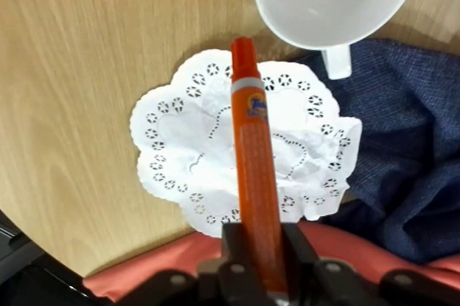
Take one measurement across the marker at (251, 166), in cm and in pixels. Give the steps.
True size ≈ 1.4 cm
Edge pixels: (237, 168), (273, 164)
Size in pixels = √((273 - 237)² + (168 - 164)²) = 36 px
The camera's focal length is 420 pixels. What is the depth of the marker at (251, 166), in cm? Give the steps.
Depth = focal length × true size / size in pixels = 420 × 1.4 / 36 = 16.3 cm
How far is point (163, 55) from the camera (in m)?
0.369
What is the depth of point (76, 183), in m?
0.483
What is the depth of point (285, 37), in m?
0.273
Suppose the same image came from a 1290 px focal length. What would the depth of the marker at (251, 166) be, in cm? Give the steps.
Depth = focal length × true size / size in pixels = 1290 × 1.4 / 36 = 50.2 cm
